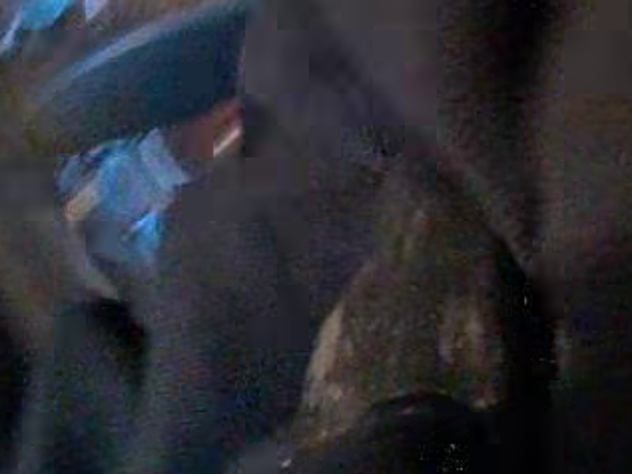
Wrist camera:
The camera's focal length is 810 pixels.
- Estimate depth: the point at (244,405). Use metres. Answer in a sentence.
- Along the camera's viewing axis, the point at (244,405) is 0.095 m out.
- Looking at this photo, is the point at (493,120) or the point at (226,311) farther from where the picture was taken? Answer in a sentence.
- Looking at the point at (493,120) and the point at (226,311), the one further back is the point at (226,311).
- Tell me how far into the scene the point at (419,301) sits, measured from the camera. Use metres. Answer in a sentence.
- The distance from the camera to the point at (419,301) is 0.060 m.
